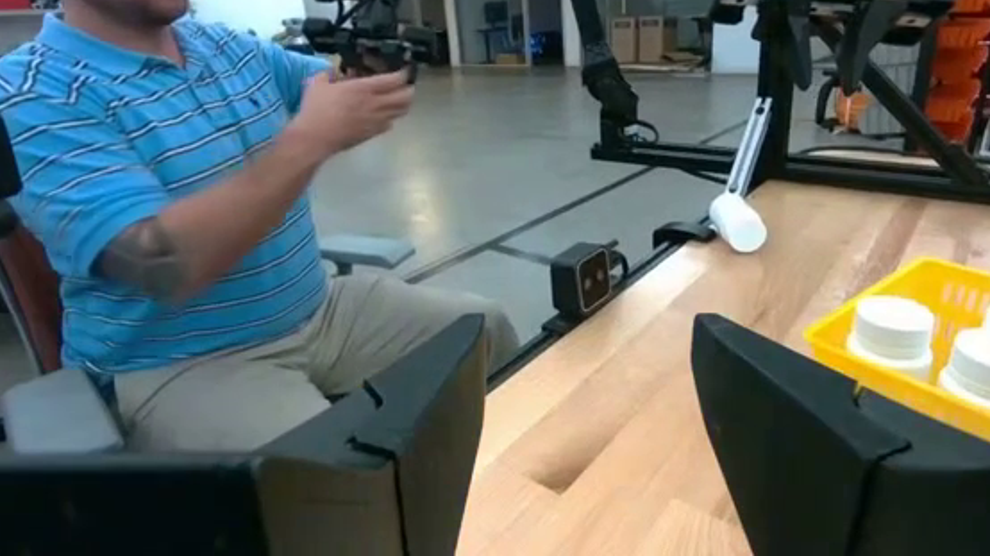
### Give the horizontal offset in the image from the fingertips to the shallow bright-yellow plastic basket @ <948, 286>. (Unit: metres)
0.266 metres right

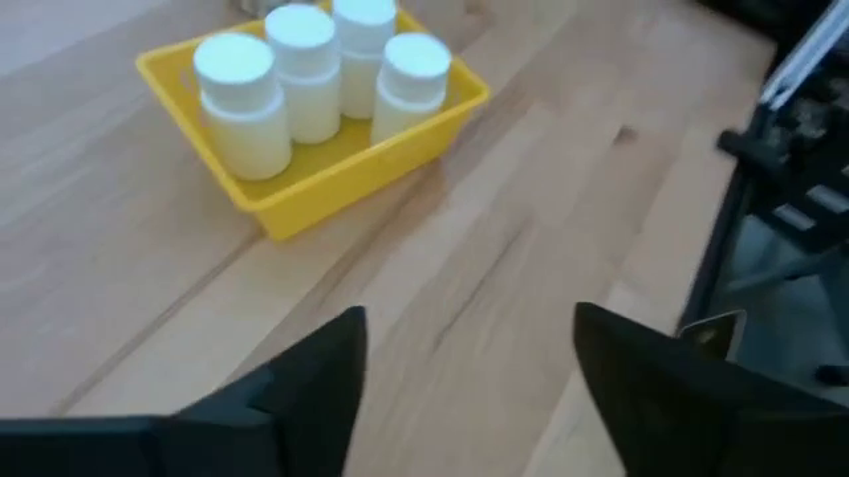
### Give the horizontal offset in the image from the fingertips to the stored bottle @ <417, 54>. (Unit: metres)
0.016 metres left

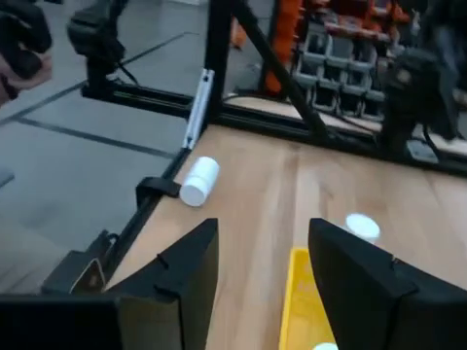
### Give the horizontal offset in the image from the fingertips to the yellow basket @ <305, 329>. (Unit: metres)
0.060 metres right

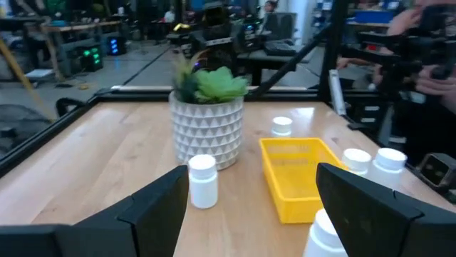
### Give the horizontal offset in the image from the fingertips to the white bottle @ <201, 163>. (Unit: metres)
0.049 metres left

